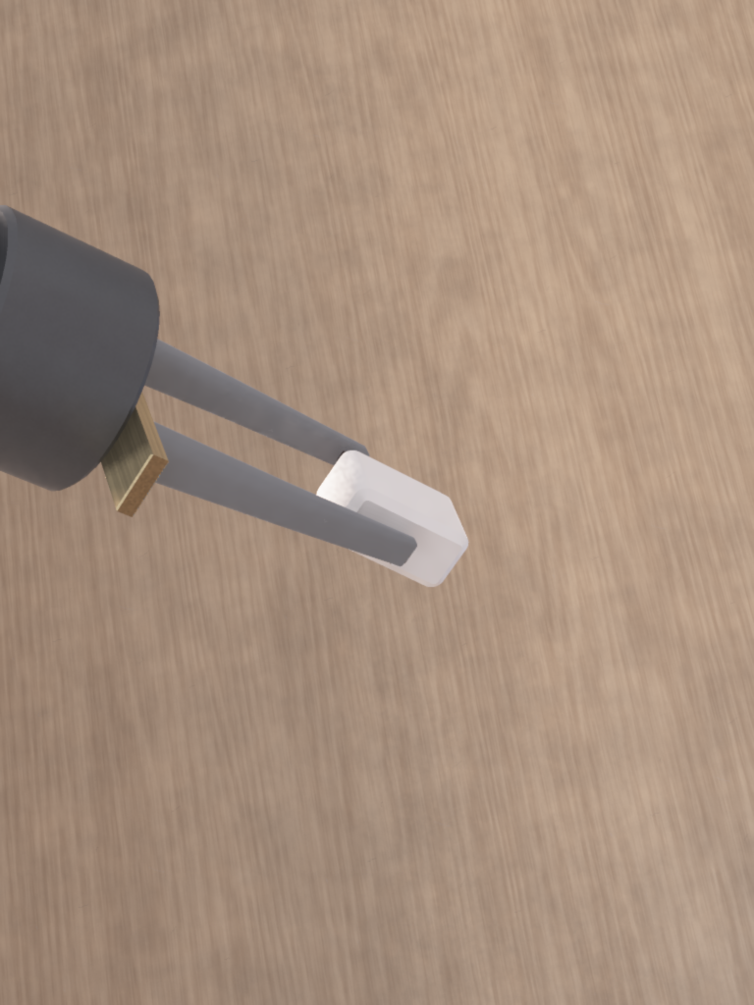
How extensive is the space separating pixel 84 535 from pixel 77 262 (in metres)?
1.473

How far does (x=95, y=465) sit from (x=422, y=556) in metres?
0.120

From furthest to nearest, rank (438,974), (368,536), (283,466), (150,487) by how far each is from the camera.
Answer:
1. (283,466)
2. (438,974)
3. (368,536)
4. (150,487)

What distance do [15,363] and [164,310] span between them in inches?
63.16

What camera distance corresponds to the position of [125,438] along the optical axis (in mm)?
585

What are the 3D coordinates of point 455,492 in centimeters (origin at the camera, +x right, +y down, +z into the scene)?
(8.0, -1.0, 205.5)

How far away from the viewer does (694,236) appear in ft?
7.195

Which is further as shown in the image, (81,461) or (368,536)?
(368,536)

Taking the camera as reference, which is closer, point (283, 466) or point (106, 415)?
point (106, 415)

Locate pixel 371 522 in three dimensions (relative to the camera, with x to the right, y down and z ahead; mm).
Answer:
(-2, 6, 635)

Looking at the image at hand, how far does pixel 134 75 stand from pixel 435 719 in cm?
84.9

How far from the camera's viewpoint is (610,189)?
2.221m

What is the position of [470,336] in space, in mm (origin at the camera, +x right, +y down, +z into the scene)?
(99, -176, 2139)

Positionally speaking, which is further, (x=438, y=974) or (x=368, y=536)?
(x=438, y=974)

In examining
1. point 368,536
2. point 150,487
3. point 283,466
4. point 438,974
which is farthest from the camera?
point 283,466

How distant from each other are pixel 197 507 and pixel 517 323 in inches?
15.63

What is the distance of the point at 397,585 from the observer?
200.9cm

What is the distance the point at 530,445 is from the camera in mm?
2079

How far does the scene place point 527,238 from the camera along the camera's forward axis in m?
2.193

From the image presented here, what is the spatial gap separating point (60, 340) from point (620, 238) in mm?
1678

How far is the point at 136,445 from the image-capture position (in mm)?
576

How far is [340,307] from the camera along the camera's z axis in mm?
2156

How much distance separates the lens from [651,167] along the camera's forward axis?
2235 mm
